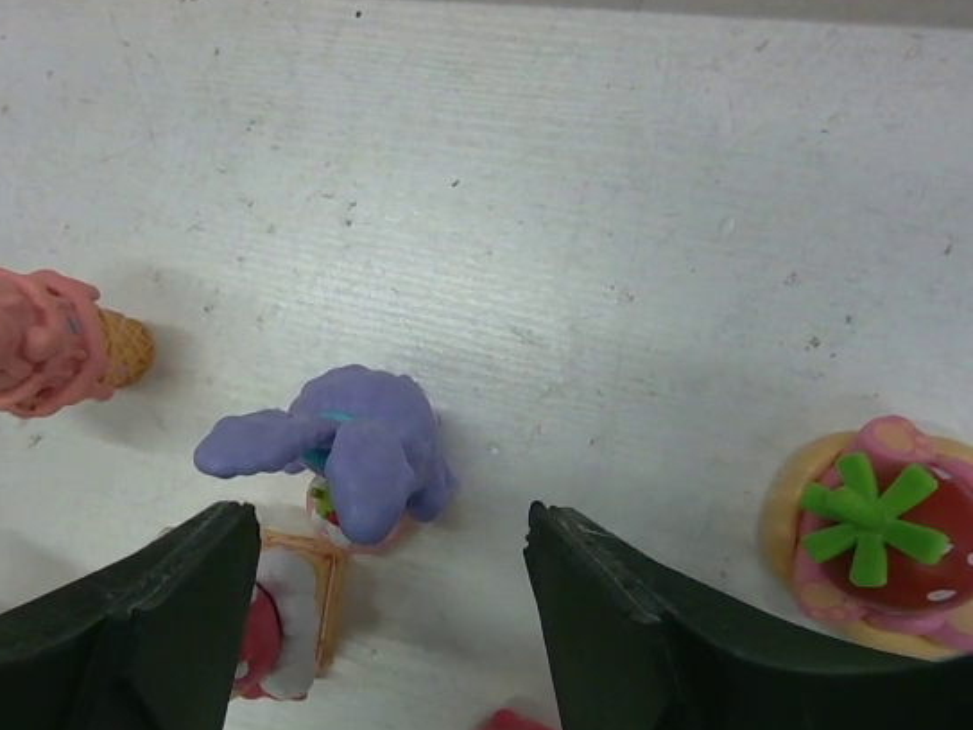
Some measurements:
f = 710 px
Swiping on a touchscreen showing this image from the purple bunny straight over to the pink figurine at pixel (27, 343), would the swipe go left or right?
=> left
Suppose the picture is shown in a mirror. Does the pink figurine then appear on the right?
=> yes
